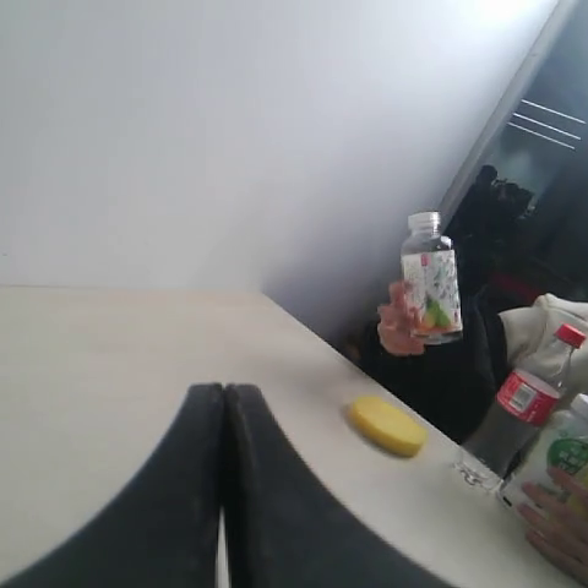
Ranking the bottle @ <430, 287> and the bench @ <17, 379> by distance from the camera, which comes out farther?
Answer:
the bottle
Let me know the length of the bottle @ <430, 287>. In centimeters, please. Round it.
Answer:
approx. 17 cm
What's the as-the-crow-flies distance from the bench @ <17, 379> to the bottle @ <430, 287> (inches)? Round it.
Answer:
approx. 19 in
